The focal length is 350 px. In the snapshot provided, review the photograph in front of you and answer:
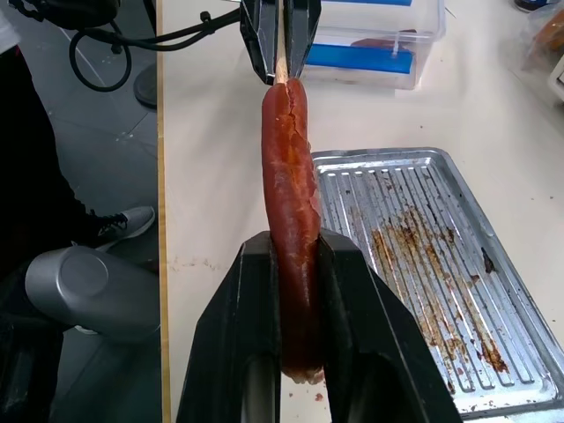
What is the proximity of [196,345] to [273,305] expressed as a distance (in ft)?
0.050

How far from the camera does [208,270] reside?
0.852 ft

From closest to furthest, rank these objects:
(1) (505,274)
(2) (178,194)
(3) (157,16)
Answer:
(1) (505,274), (2) (178,194), (3) (157,16)

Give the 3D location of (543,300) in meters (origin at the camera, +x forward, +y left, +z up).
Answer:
(0.234, -0.184, -0.060)

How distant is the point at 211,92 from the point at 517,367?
1.178 feet

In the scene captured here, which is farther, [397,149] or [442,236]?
[397,149]

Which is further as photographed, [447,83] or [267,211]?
[447,83]

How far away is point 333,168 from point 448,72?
0.203 meters

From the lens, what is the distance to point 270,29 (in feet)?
0.452

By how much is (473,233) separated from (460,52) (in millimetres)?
256

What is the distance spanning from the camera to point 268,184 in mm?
94

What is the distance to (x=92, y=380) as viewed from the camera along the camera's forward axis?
0.891 m

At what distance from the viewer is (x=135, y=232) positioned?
3.828 ft

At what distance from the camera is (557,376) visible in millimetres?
205

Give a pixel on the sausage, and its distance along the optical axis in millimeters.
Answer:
(291, 238), 83 millimeters

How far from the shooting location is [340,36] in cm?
33.2

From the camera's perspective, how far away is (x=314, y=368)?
3.03 inches

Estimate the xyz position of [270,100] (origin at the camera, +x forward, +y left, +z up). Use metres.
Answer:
(0.109, 0.002, 0.036)
